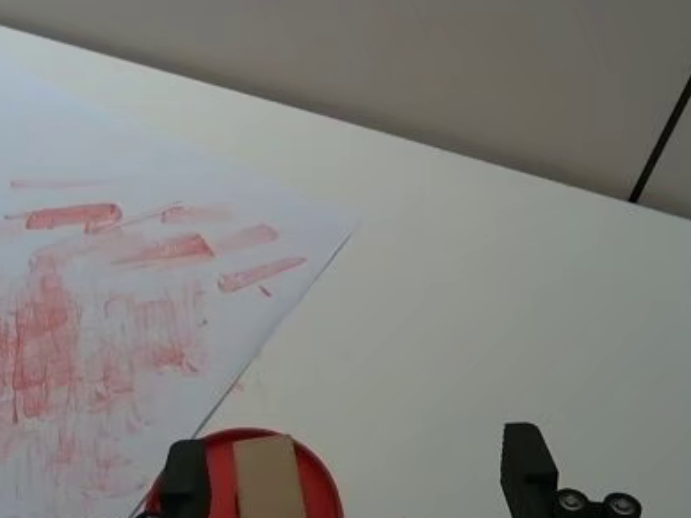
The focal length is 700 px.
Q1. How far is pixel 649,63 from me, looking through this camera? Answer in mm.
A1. 329mm

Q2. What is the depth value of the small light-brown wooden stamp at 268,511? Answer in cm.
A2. 19.2cm

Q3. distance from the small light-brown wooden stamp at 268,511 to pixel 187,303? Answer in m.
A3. 0.128m

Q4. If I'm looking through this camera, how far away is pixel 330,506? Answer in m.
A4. 0.238m

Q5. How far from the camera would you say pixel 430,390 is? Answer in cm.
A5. 28.2cm

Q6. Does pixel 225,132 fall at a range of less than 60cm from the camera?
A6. Yes

